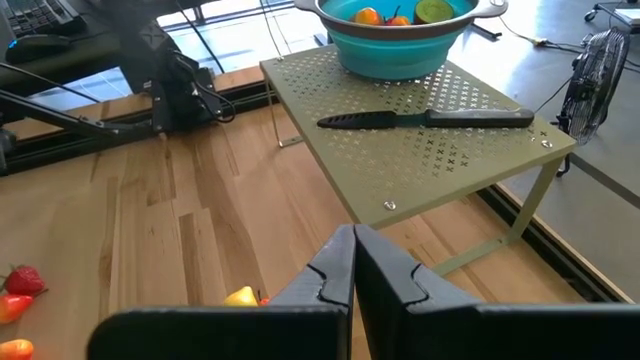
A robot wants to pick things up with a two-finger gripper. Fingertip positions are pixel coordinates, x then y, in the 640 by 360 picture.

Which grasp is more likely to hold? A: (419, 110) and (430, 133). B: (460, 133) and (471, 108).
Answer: B

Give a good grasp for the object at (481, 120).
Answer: [[466, 107], [469, 134]]

